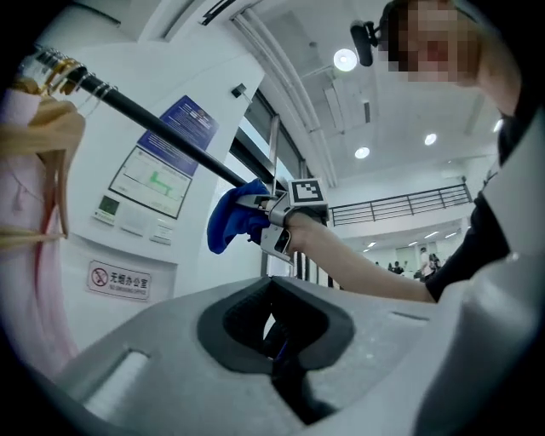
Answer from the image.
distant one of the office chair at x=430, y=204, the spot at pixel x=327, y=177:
no office chair visible
